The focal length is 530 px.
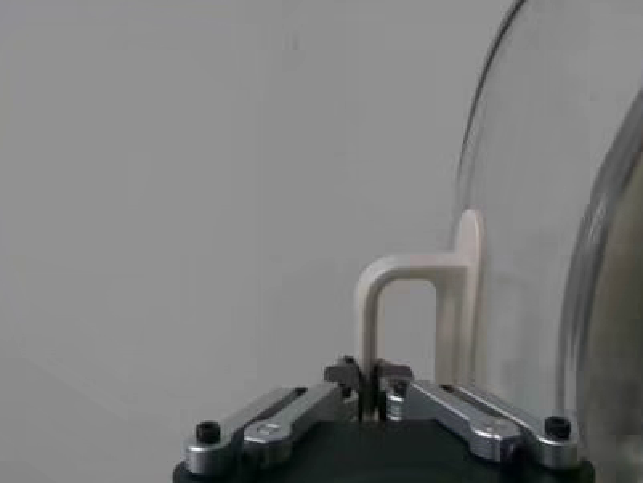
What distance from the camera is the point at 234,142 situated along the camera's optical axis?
21.44 inches

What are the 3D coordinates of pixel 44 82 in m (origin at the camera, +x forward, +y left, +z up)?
(0.552, 0.287, 0.164)

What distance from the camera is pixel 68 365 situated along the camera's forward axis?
1.880 ft

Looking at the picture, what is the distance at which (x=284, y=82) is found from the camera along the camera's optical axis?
0.54 metres

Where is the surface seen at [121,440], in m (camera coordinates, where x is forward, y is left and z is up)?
(0.576, 0.218, -0.216)

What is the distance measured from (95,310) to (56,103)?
21.9 cm

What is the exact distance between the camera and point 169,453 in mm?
570

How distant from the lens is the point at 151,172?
55.3 cm

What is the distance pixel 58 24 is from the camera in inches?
21.52

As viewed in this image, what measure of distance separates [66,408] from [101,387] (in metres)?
0.05

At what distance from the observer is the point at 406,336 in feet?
1.80

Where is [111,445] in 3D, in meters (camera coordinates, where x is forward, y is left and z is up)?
(0.577, 0.229, -0.222)

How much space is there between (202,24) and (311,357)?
1.176ft

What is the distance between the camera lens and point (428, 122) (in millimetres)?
531

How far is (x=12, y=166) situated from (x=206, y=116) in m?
0.21

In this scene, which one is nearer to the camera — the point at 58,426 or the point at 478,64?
the point at 478,64

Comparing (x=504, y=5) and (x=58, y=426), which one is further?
(x=58, y=426)

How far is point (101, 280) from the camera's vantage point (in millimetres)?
564

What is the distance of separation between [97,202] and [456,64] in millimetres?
396

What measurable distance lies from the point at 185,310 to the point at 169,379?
0.255 ft
